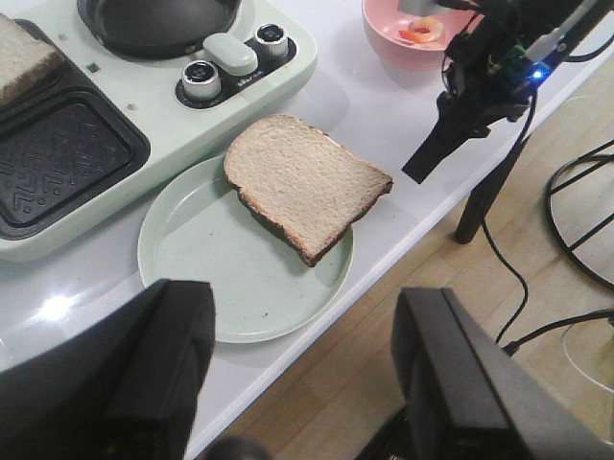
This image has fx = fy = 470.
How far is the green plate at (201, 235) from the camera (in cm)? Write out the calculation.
Physical size ≈ 17.6 cm
Edges: (150, 209), (324, 307)
Apparent size = √((324 - 150)² + (307 - 209)²) = 200 px
Distance = focal length · physical size / apparent size = 470 · 17.6 / 200 = 41.4 cm
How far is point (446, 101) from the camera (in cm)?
34.8
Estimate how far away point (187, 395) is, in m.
0.090
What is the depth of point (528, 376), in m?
0.082
